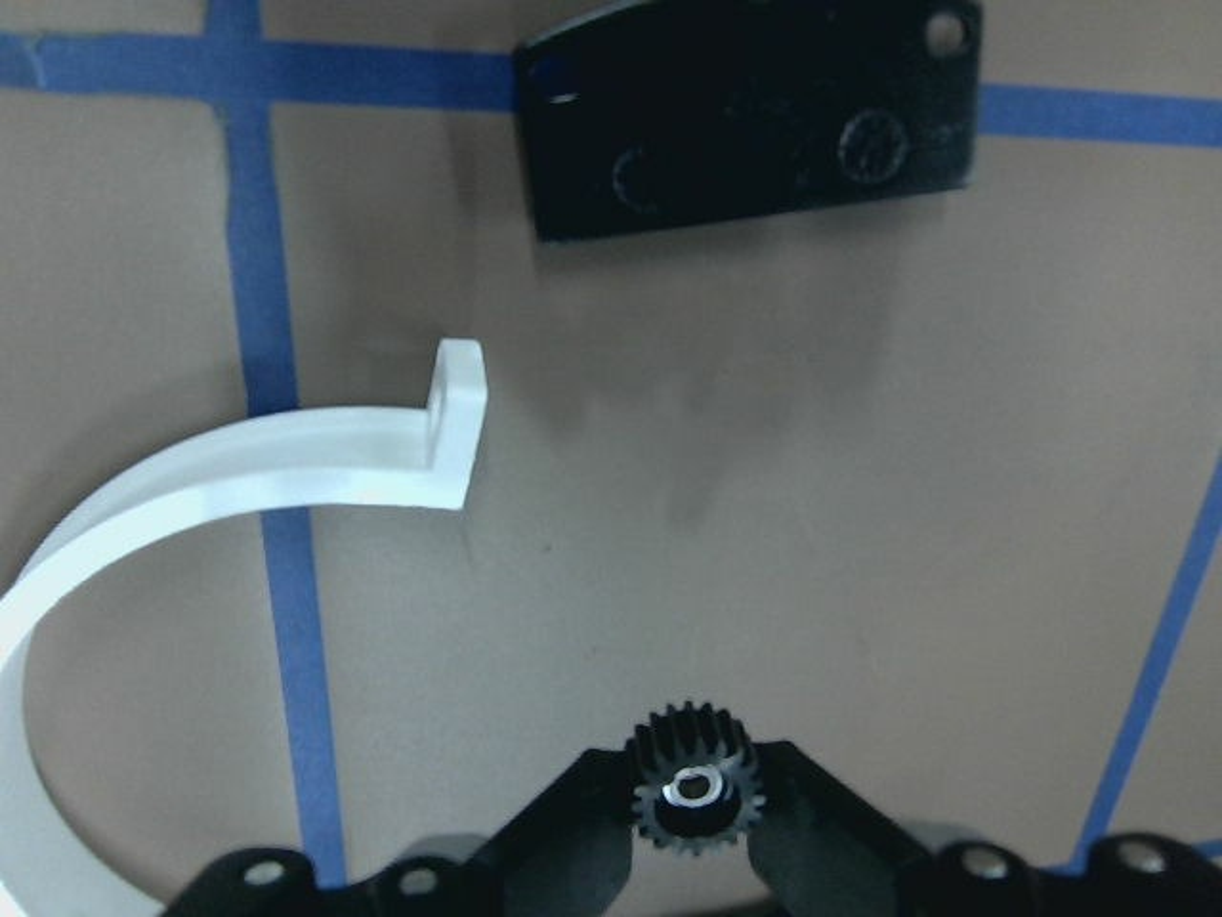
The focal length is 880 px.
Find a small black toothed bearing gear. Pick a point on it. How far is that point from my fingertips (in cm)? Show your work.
Where the fingertips would meet: at (684, 778), depth ≈ 16.0 cm
Small black toothed bearing gear: at (697, 797), depth ≈ 14.0 cm
Ahead = object depth - fingertip depth = 14.0 - 16.0 = -2.0 cm
Right of the fingertips ≈ 0.1 cm
Down from the fingertips ≈ -0.5 cm
Total distance = √(ahead² + right² + down²) = √((-2.0)² + 0.1² + (-0.5)²) = 2.1 cm
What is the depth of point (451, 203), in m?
0.168
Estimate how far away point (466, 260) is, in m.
0.173
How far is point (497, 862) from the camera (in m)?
0.111
